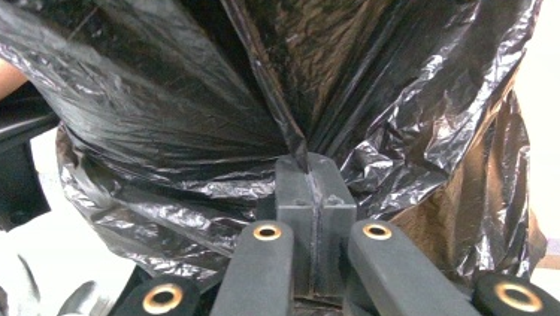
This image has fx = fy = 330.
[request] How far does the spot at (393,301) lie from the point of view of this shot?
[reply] Close to 5.6 centimeters.
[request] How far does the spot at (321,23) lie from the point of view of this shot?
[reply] Close to 10.3 centimeters.
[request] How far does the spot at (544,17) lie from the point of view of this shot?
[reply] Close to 42.8 centimeters.
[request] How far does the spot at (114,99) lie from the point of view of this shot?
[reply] Close to 12.2 centimeters.
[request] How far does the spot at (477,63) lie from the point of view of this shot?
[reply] Close to 11.9 centimeters.
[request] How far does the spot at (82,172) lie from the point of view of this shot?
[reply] Close to 15.9 centimeters.
